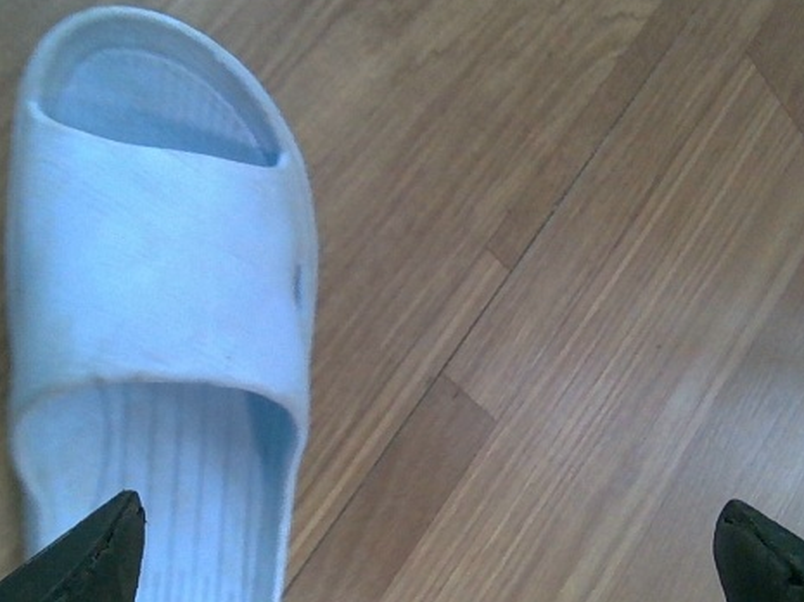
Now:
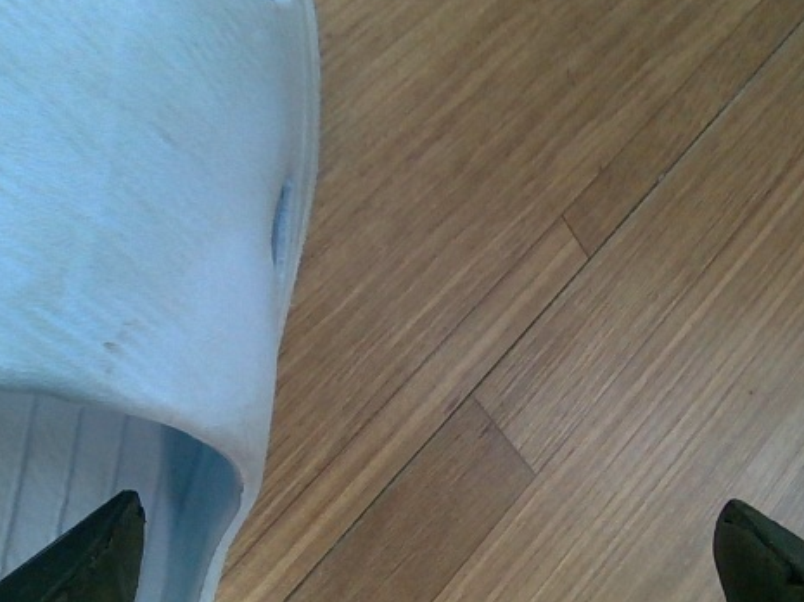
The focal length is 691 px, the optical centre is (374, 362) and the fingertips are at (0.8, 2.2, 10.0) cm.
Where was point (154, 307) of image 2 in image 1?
[244, 337]
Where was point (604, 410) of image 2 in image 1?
[541, 372]
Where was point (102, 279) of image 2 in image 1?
[221, 328]
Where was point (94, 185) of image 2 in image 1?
[209, 286]
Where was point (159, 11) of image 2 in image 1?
[223, 193]
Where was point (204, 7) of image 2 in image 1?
[243, 184]
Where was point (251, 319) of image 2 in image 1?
[290, 339]
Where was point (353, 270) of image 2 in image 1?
[350, 304]
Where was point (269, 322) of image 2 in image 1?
[299, 340]
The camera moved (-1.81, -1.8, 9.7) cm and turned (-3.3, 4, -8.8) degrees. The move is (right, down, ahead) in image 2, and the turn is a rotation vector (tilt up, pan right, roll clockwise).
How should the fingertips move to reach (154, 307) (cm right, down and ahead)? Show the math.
Match in image 1: (244, 337)
Lens distortion: small
With the camera's turn undone = (244, 337) rotated by (3.3, -4, 8.8) degrees = (201, 273)
Disparity in x = 201 − 154 = 47 px
Pixels from centre = 201 − 374 = -173 px
Depth = (focal length × move right − pixels from centre × move ahead) ÷ disparity = (691 × (-1.81) − (-173) × 9.7) ÷ 47 = (-1250.71 − (-1678.1)) ÷ 47 = 427.39 ÷ 47 = 9.1 cm
Right of the camera = (x − centre x) × depth ÷ focal length = (154 − 374) × 9.1 ÷ 691 = -2.9 cm
Down from the camera = (y − centre y) × depth ÷ focal length = (307 − 362) × 9.1 ÷ 691 = -0.7 cm
Offset = (right, down, depth) − fingertips = (-2.9, -0.7, 9.1) − (0.8, 2.2, 10.0) = (-3.7, -2.9, -0.9) cm
Between the fingers? no
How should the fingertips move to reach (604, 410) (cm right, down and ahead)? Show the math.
Match in image 1: (541, 372)
Lens distortion: small
With the camera's turn undone = (541, 372) rotated by (3.3, -4, 8.8) degrees = (490, 354)
Disparity in x = 490 − 604 = -114 px
Pixels from centre = 490 − 374 = 116 px
Depth = (focal length × move right − pixels from centre × move ahead) ÷ disparity = (691 × (-1.81) − 116 × 9.7) ÷ (-114) = (-1250.71 − 1125.2) ÷ (-114) = -2375.91 ÷ (-114) = 20.8 cm
Right of the camera = (x − centre x) × depth ÷ focal length = (604 − 374) × 20.8 ÷ 691 = 6.9 cm
Down from the camera = (y − centre y) × depth ÷ focal length = (410 − 362) × 20.8 ÷ 691 = 1.4 cm
Offset = (right, down, depth) − fingertips = (6.9, 1.4, 20.8) − (0.8, 2.2, 10.0) = (6.1, -0.8, 10.8) cm
Between the fingers? no
